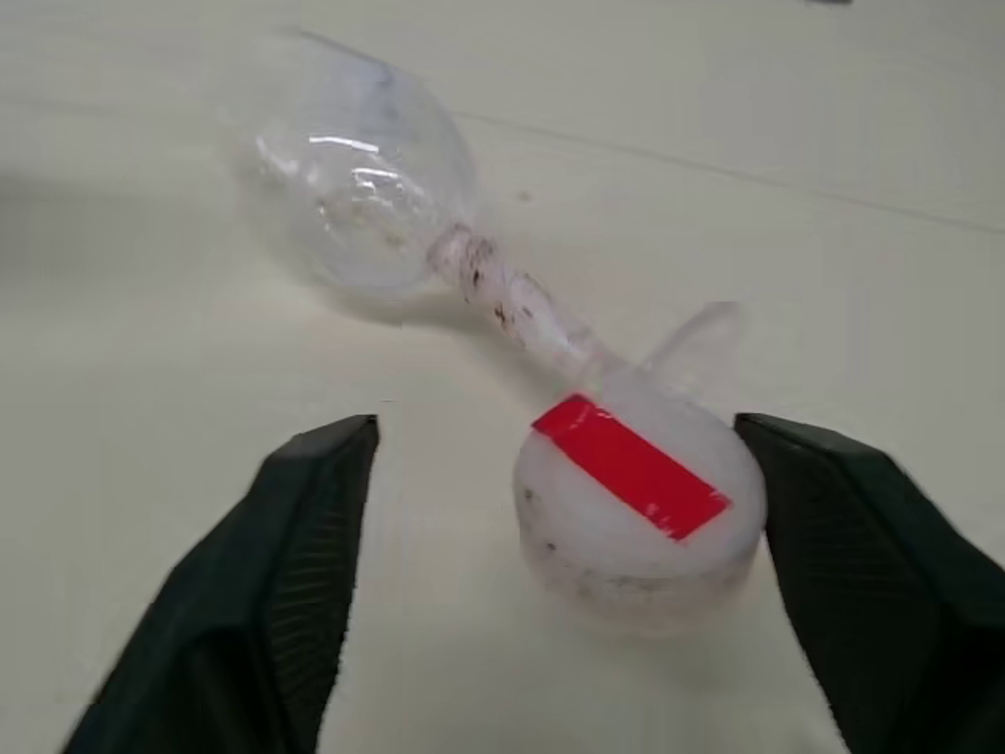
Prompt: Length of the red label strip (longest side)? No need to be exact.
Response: 1in

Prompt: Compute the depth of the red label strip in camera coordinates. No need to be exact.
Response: 3in

